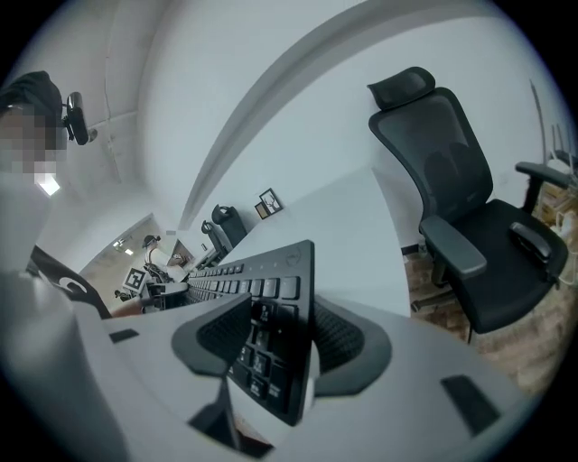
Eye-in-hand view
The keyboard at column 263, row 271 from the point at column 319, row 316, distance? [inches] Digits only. 2.5
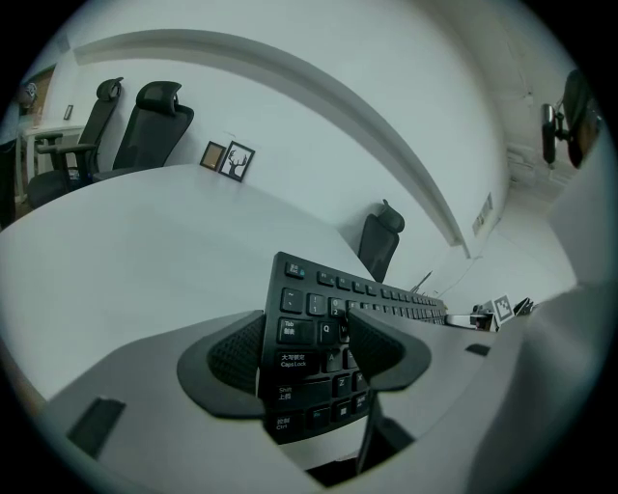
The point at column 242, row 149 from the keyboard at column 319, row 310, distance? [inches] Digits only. 32.7
